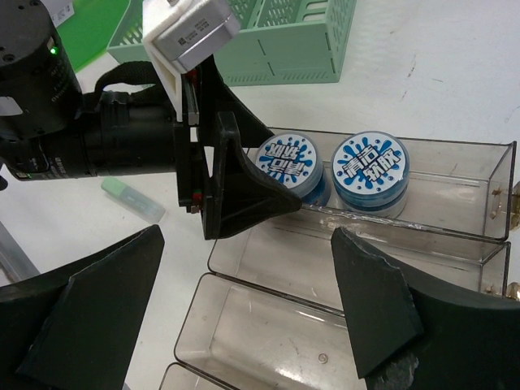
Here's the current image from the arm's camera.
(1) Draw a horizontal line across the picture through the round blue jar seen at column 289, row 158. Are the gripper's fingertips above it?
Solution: no
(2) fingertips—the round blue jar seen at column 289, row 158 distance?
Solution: 15.9 centimeters
